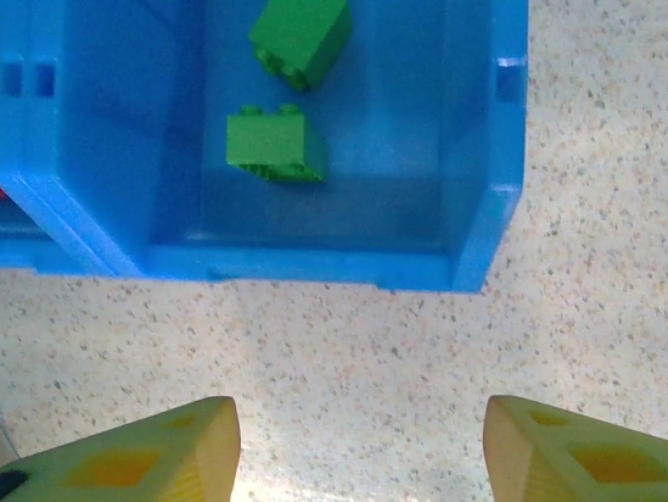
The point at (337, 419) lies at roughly 25.3 centimetres from the camera.
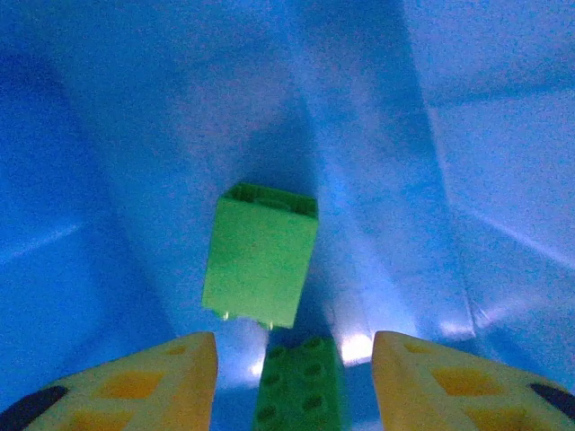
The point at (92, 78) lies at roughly 13.0 centimetres from the camera.
